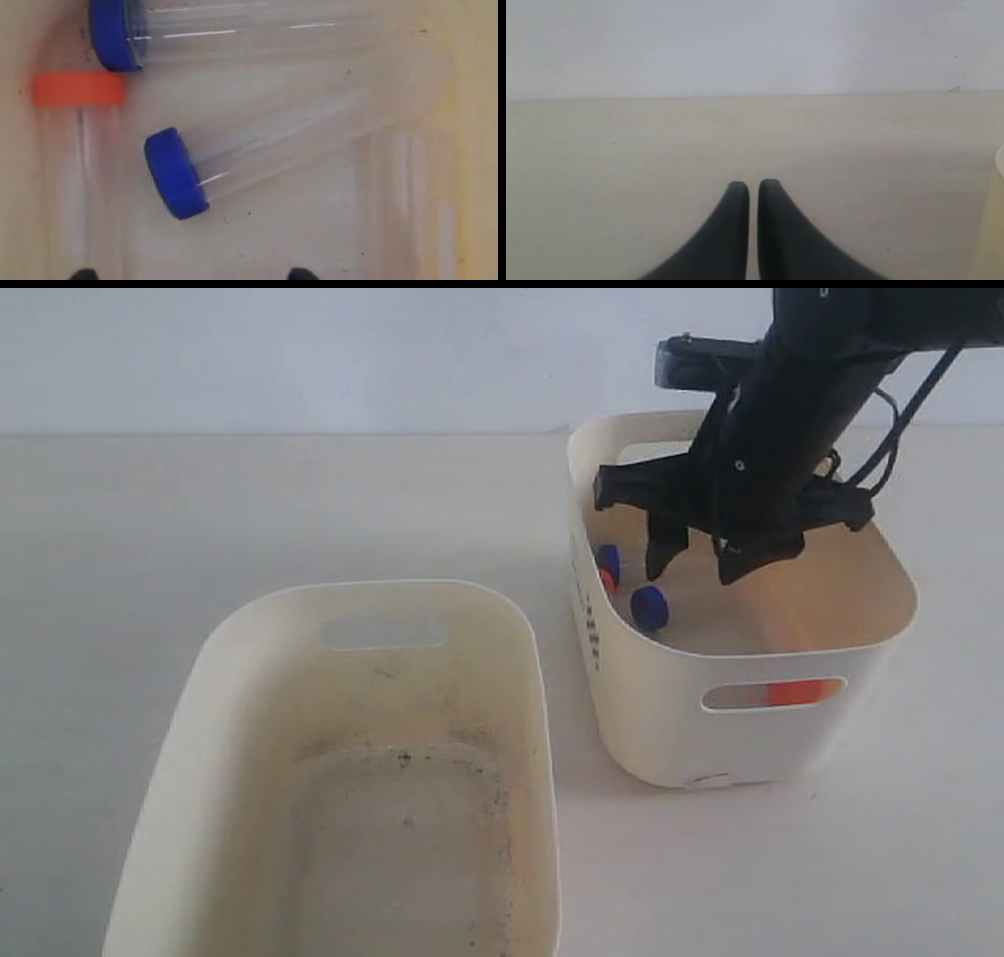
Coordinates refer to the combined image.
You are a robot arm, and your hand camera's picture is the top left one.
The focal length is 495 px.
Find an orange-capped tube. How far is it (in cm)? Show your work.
Pixel: (76, 87)
Edges: (31, 88), (125, 88)
Span in pixels = 125 - 31 = 94 px
Real span: about 3.6 cm
Depth = focal length * real span / span in pixels = 495 * 3.6 / 94 = 19.0 cm
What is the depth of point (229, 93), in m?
0.202
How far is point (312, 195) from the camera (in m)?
0.200
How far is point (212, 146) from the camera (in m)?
0.204
